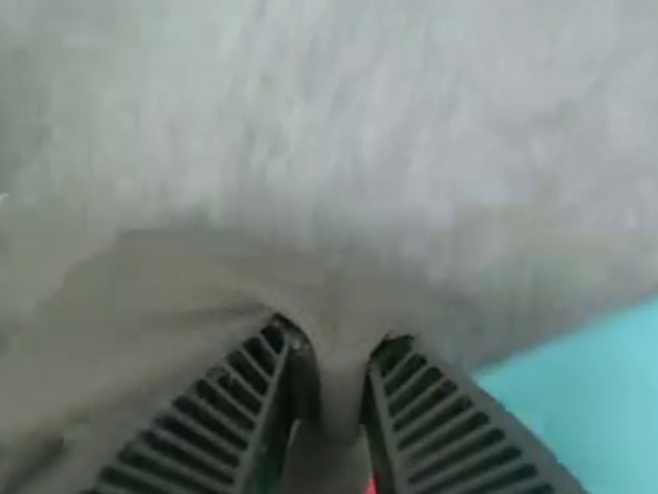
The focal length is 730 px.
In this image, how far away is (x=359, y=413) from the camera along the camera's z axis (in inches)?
4.99

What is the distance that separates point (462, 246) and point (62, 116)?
19.0 centimetres

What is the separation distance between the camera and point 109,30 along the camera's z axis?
35.3 centimetres

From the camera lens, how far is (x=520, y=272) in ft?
1.119

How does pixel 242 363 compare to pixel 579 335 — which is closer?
pixel 242 363

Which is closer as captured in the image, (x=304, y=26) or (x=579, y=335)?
(x=579, y=335)

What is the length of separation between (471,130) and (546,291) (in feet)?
0.292

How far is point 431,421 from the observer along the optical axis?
103 millimetres

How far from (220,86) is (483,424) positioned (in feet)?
0.916

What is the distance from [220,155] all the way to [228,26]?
0.071m

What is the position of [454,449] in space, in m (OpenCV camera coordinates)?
(0.016, 0.026, 0.096)

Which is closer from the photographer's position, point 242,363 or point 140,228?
point 242,363

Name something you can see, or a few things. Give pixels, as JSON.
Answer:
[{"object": "olive shirt", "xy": [101, 303]}]

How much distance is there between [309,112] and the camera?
13.93 inches

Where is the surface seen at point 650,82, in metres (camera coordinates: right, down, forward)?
(0.179, -0.092, 0.392)

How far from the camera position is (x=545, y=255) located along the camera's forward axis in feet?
1.135

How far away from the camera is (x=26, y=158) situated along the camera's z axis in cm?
32.6

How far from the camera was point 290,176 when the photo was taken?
341 millimetres
